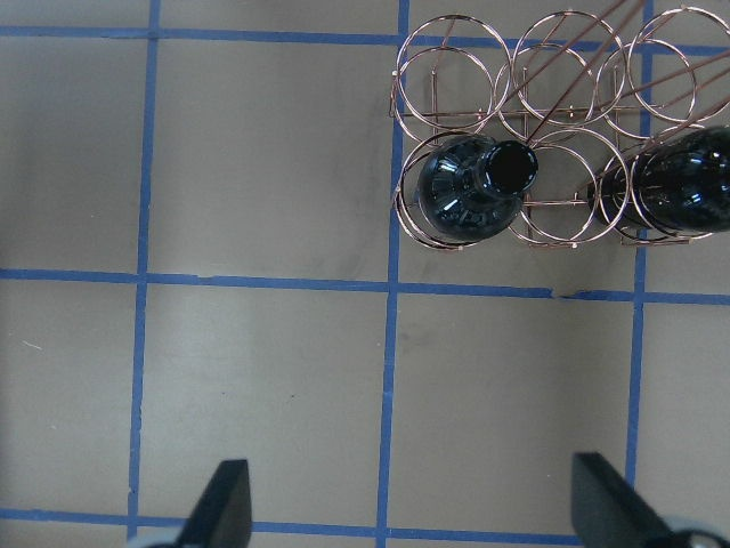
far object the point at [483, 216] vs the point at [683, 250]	the point at [683, 250]
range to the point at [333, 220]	51.2 centimetres
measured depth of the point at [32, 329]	51.7 centimetres
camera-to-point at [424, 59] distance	51.0 centimetres
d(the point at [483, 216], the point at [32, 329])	45.2 centimetres
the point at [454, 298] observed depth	51.1 centimetres
